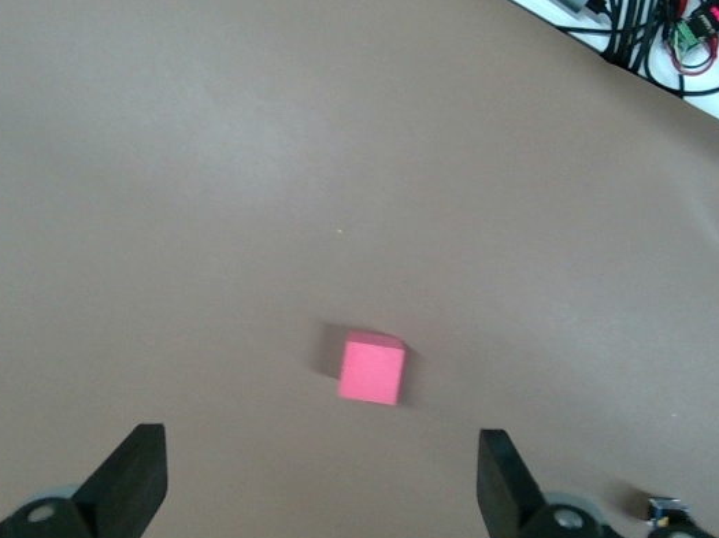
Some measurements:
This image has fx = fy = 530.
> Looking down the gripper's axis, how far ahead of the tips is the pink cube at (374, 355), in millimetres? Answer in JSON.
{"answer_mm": 379}
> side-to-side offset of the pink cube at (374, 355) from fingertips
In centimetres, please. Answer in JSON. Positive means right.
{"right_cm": 2.8}
